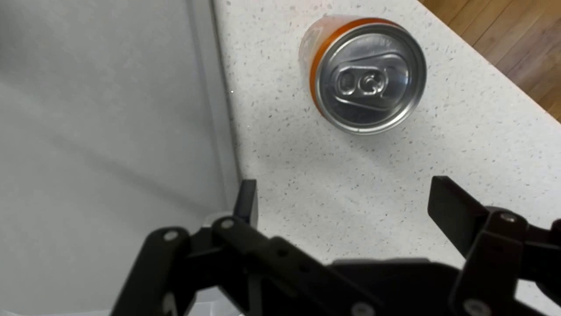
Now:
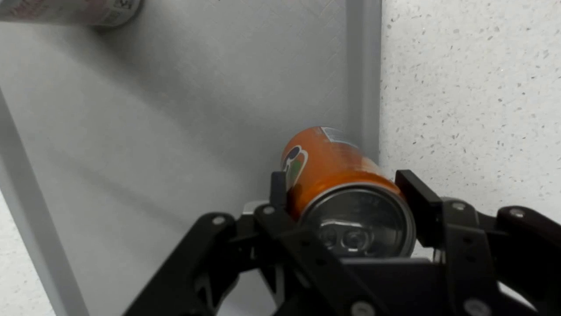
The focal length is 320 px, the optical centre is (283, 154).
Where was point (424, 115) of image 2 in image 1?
[274, 90]
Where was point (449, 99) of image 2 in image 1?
[296, 74]
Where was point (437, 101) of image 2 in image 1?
[285, 76]
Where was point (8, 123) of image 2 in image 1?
out of view
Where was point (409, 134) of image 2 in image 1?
[264, 108]
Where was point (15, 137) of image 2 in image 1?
out of view
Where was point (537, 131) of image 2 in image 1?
hidden
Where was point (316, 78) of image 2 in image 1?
[165, 54]
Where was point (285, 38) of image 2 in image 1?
[126, 14]
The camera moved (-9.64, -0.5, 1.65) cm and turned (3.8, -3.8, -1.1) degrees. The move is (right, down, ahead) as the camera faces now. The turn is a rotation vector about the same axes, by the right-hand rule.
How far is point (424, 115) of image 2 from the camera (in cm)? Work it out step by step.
In image 1: (274, 90)
Lens distortion: small
Corrected for the turn = (274, 90) rotated by (-3.8, 3.8, 1.1) degrees = (296, 112)
Disparity in x = 296 - 424 = -128 px
Pixels from centre = 296 - 283 = 13 px
Depth = (focal length · move right - pixels from centre · move ahead) / disparity = (320 · (-9.64) - 13 · 1.65) / (-128) = (-3084.8 - 21.45) / (-128) = -3106.25 / (-128) = 24.3 cm
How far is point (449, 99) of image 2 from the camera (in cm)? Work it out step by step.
In image 1: (296, 74)
Lens distortion: small
Corrected for the turn = (296, 74) rotated by (-3.8, 3.8, 1.1) degrees = (318, 96)
Disparity in x = 318 - 449 = -131 px
Pixels from centre = 318 - 283 = 35 px
Depth = (focal length · move right - pixels from centre · move ahead) / disparity = (320 · (-9.64) - 35 · 1.65) / (-131) = (-3084.8 - 57.75) / (-131) = -3142.55 / (-131) = 24.0 cm
